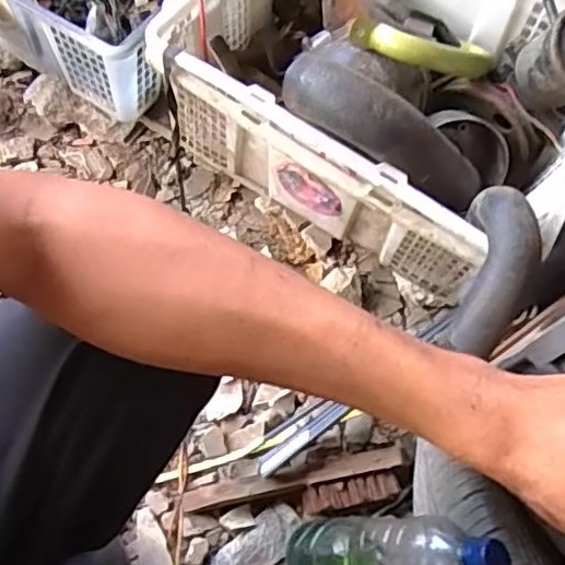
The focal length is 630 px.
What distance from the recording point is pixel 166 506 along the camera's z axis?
0.681 m

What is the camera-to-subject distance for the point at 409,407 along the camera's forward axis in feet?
0.936

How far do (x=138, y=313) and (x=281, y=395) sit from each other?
1.564 ft

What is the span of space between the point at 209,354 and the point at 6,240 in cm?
10.9

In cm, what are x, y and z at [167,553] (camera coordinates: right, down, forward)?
(-11.8, 27.1, 64.9)

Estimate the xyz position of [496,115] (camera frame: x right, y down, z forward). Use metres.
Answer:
(0.236, -0.188, 0.713)

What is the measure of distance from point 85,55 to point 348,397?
0.588 meters

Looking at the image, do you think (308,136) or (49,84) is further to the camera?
(49,84)

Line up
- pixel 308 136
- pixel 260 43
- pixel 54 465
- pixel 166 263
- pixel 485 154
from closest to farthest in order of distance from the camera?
pixel 166 263
pixel 54 465
pixel 308 136
pixel 485 154
pixel 260 43

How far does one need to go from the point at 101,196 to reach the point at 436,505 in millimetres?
429

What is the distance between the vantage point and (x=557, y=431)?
27.4 cm

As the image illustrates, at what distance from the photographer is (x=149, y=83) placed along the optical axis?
774mm

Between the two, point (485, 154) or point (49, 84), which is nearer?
point (485, 154)

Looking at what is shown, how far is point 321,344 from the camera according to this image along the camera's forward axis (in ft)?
0.941

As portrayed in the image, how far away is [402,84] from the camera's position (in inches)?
27.13

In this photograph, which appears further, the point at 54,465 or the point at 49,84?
the point at 49,84

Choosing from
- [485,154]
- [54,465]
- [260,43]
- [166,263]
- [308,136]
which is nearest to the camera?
[166,263]

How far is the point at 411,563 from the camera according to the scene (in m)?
0.582

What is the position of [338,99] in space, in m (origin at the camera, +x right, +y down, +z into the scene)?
(0.052, -0.175, 0.593)

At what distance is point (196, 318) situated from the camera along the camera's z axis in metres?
0.291

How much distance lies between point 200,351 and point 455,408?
115mm

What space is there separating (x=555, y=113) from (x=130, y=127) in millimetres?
556

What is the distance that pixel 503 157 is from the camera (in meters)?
0.744
